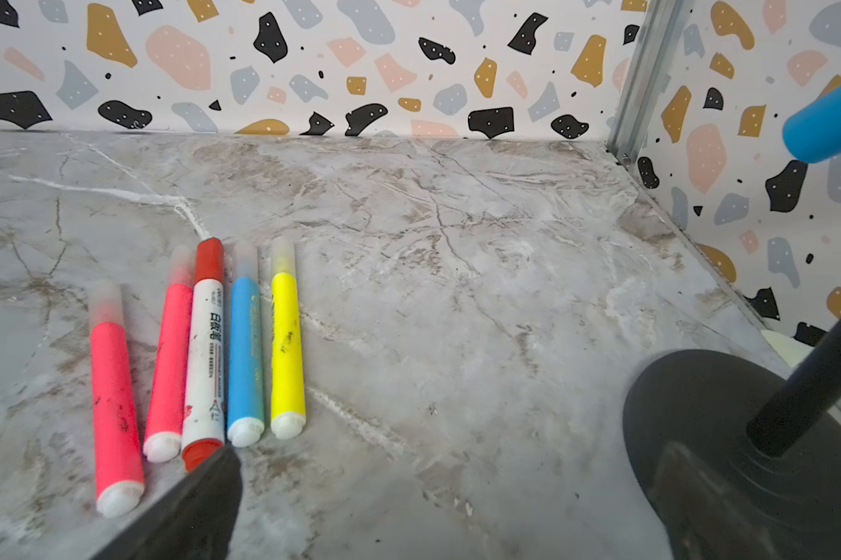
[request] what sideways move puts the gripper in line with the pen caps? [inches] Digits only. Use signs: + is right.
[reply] -6.1
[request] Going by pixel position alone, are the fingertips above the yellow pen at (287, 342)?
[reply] No
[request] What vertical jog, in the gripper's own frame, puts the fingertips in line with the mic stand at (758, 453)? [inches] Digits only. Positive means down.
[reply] +3.4
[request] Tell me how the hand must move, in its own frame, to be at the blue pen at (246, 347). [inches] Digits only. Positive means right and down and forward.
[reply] (-4.3, +2.5, +4.3)
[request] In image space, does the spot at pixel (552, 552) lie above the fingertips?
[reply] No
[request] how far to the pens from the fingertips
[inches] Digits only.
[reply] 7.0
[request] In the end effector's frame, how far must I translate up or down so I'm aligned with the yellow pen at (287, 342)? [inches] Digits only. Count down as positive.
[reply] +2.6
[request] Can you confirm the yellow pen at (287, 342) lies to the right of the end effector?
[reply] No
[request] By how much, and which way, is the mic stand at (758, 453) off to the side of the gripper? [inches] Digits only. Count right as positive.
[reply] +5.5
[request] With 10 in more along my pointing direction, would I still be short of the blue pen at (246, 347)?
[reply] No
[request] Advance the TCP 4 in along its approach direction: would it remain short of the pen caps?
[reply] Yes
